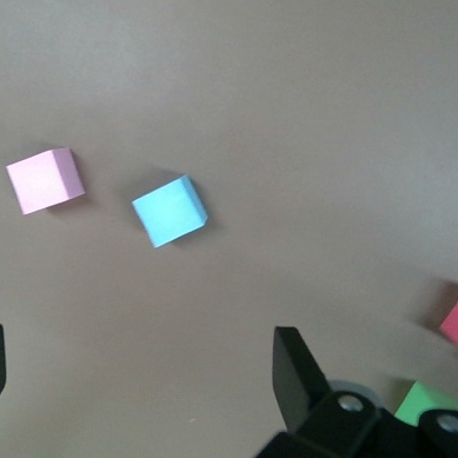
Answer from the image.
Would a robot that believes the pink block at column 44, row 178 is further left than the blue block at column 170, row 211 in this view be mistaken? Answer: no
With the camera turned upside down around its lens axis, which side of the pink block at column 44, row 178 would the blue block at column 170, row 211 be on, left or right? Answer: left
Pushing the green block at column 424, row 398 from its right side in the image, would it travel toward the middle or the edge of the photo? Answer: the middle
